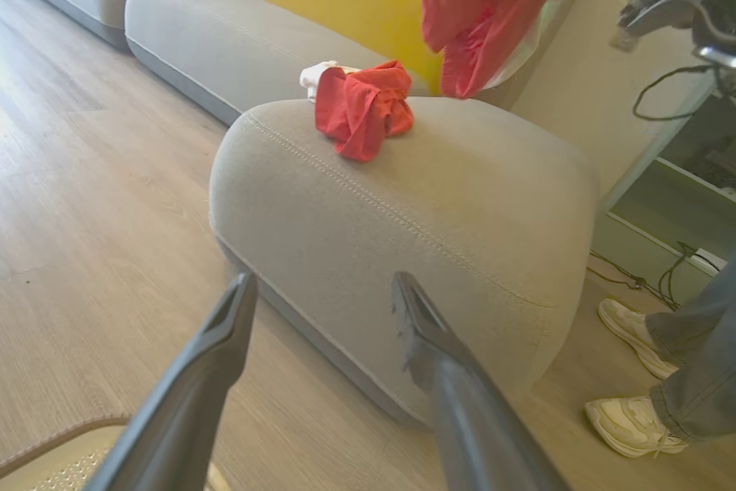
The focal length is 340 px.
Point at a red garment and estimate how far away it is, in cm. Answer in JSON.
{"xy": [363, 112], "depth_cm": 41.1}
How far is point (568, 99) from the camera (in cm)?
152.2
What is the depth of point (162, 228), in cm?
75.5
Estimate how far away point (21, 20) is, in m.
1.437
